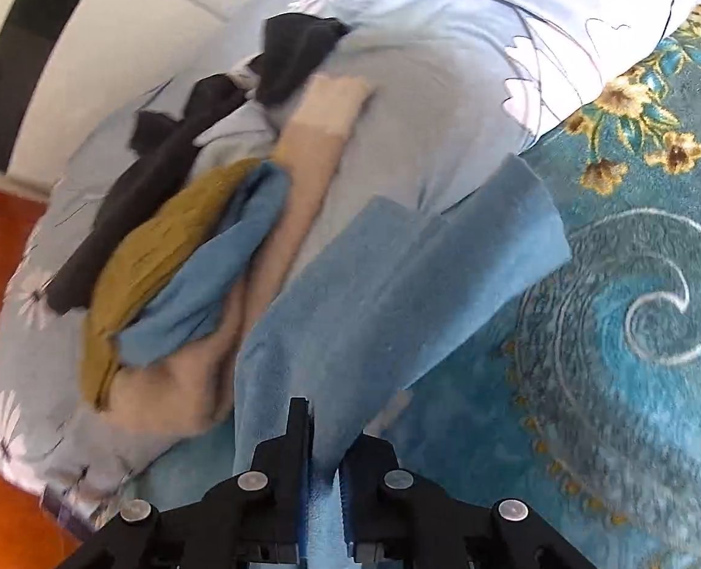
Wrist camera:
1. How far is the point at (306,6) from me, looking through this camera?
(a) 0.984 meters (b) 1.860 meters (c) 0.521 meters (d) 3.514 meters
c
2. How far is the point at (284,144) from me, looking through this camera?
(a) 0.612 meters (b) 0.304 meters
b
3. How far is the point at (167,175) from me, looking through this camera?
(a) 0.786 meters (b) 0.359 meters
b
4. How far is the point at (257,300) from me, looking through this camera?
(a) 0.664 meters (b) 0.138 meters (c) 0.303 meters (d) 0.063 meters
c
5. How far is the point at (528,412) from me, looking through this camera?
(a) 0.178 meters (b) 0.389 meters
a
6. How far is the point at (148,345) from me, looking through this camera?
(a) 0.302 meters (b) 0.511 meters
a
